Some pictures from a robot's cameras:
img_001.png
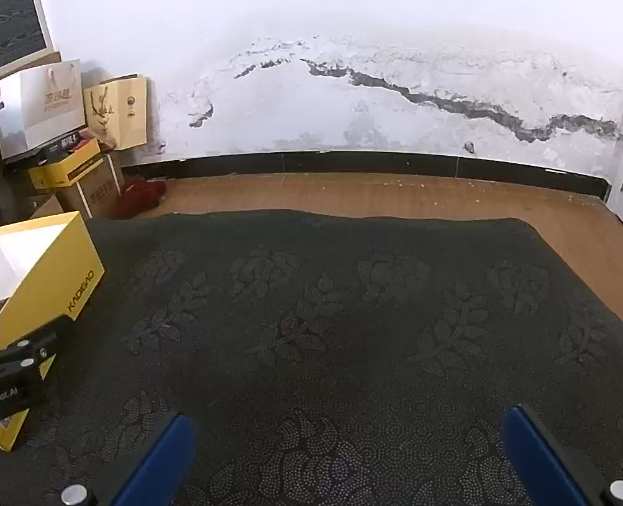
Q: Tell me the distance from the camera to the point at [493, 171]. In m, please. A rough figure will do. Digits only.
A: 1.6
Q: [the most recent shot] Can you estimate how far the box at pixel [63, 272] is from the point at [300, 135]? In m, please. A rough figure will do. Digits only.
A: 1.4
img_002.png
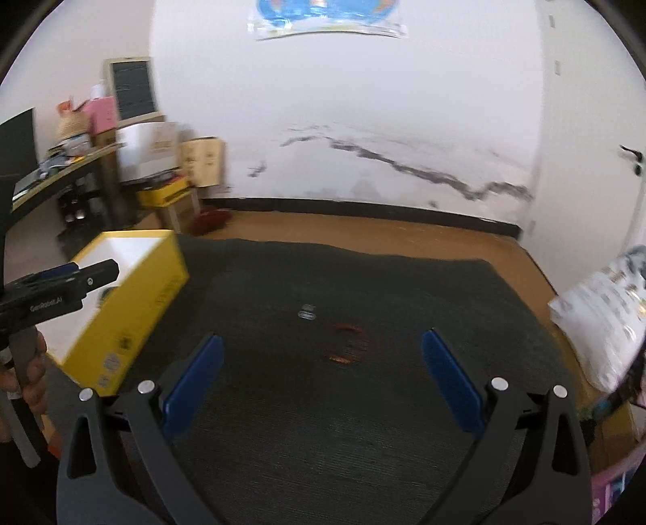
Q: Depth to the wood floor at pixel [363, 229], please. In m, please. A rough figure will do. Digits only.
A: 1.5
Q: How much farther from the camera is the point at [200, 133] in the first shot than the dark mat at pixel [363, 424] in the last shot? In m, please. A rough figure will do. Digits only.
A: 1.5
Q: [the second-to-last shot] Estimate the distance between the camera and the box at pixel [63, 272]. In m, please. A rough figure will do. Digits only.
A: 0.4
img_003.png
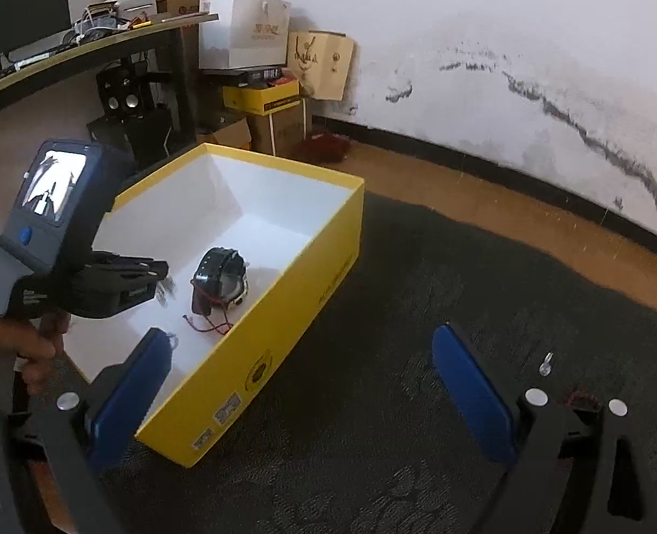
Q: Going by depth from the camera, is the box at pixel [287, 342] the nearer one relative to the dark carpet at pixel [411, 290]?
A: Yes
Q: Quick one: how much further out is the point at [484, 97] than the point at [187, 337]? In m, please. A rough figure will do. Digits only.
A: 0.9
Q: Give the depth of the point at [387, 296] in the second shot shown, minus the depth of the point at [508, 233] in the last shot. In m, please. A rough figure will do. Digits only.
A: -0.8
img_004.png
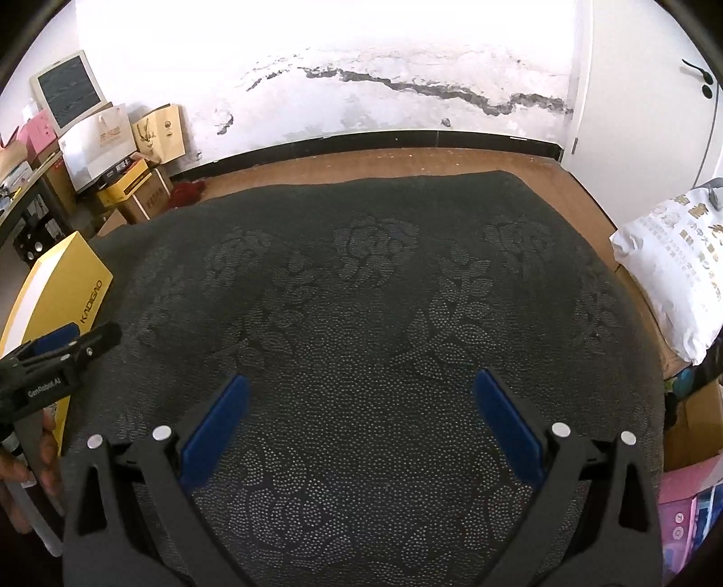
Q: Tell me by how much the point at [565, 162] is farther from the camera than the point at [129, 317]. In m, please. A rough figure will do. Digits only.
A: 0.9
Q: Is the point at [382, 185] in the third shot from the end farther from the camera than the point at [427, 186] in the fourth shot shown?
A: Yes
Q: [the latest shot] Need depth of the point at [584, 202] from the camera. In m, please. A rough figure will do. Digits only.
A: 1.0
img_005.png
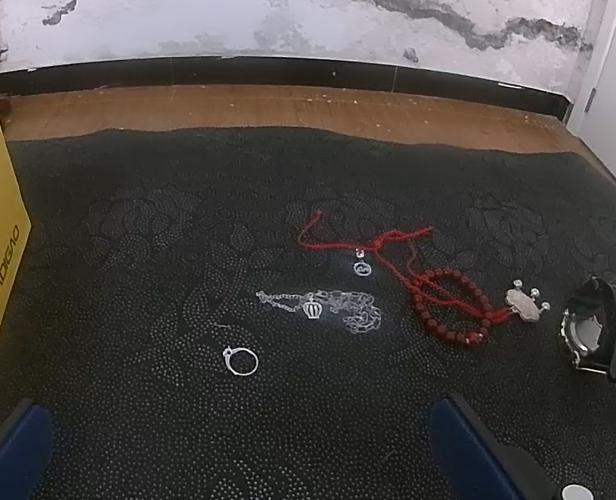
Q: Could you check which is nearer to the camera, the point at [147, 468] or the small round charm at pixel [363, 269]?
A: point at [147, 468]
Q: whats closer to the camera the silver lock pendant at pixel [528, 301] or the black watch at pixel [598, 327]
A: black watch
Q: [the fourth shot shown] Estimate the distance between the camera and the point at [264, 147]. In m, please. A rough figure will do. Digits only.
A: 1.3
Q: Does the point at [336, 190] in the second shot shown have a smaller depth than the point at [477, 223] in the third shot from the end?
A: No
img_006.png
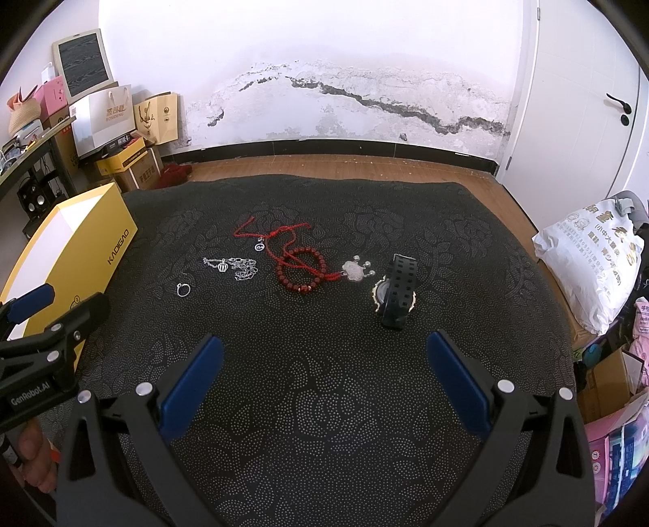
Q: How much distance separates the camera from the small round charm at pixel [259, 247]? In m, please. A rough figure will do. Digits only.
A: 0.3
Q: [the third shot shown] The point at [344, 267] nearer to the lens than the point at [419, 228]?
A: Yes
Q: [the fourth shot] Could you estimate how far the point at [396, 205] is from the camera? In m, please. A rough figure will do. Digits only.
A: 0.3
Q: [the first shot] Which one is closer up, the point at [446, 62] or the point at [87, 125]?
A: point at [446, 62]
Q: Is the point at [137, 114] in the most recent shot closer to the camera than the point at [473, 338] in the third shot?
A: No
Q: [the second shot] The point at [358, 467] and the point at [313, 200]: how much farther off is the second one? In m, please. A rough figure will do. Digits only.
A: 1.5
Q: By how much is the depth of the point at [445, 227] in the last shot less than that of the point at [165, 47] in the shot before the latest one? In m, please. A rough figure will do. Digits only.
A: 1.1
